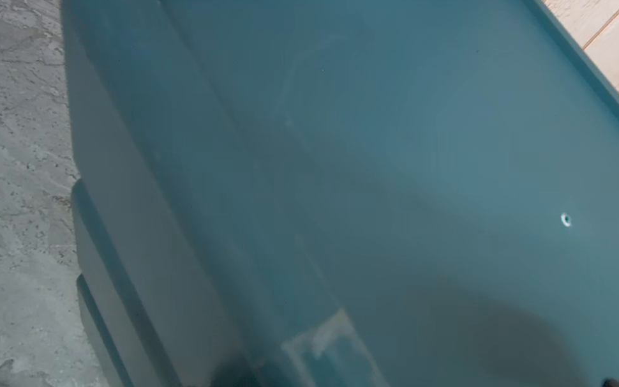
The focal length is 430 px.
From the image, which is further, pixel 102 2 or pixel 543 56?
pixel 543 56

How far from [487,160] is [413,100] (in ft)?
0.090

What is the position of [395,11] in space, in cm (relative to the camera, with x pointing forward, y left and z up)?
(13.6, -2.9, 5.7)

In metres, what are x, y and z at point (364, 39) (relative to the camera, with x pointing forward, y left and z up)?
(0.124, -0.017, 0.043)

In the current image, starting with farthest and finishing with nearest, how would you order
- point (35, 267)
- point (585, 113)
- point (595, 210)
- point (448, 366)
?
point (35, 267)
point (585, 113)
point (595, 210)
point (448, 366)

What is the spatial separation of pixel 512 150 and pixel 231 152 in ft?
0.286

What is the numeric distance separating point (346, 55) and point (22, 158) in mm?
261

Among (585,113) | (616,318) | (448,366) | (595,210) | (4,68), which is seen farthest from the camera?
(4,68)

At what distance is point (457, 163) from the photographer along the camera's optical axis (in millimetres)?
113

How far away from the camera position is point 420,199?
0.102m

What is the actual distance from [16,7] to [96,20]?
323 mm

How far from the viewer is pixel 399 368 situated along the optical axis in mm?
80

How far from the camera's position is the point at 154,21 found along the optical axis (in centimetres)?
9.7

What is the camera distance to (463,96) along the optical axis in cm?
12.9

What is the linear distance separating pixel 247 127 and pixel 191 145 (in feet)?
0.058

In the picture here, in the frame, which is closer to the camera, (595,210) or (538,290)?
(538,290)

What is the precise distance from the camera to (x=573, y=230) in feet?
0.382

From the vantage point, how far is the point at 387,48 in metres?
0.126

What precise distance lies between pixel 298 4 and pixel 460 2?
7.3 cm

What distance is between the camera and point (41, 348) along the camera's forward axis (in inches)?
10.47

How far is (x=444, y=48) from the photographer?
0.448 feet

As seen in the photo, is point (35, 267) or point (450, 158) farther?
point (35, 267)

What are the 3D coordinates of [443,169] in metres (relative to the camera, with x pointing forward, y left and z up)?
(0.110, -0.036, 0.006)
